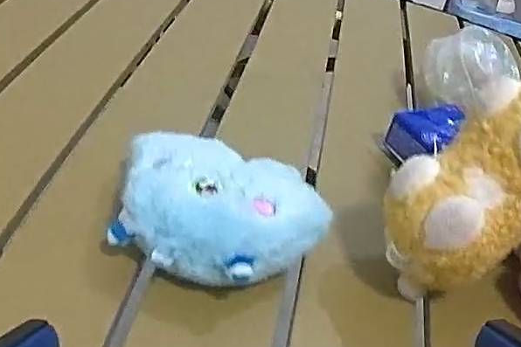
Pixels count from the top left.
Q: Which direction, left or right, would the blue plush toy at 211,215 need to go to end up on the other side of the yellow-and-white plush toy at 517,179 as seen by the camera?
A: right
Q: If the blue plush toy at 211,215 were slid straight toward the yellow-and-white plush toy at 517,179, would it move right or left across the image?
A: right
